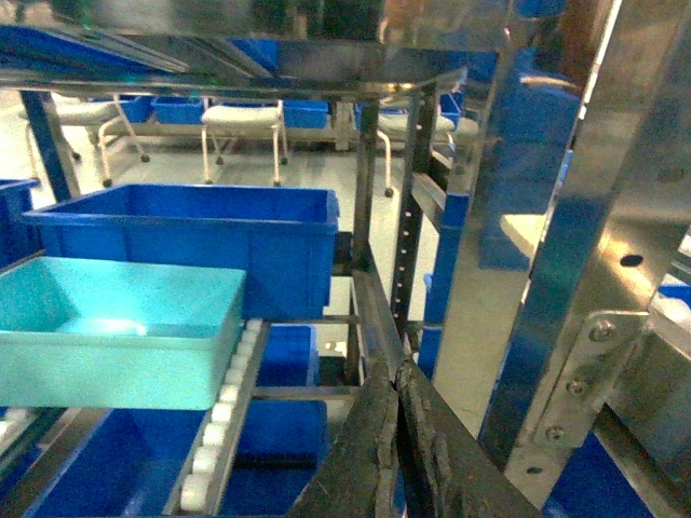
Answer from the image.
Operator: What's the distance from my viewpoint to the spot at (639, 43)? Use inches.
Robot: Looks like 8.0 inches.
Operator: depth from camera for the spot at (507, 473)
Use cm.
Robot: The spot at (507, 473) sits about 34.9 centimeters away.
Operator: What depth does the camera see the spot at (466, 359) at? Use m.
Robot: 0.237 meters, roughly.
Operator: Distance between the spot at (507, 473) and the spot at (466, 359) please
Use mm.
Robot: Just about 173 millimeters.
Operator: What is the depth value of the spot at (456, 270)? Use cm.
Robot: Roughly 21.1 centimeters from the viewpoint.
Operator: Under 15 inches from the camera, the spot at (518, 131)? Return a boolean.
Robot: True
